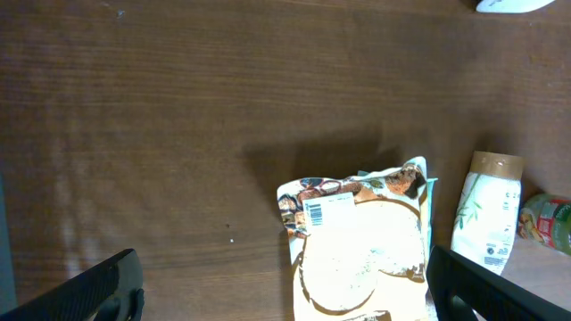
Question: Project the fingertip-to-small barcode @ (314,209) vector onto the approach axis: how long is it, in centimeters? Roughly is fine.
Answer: 16

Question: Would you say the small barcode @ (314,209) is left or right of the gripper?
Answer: right

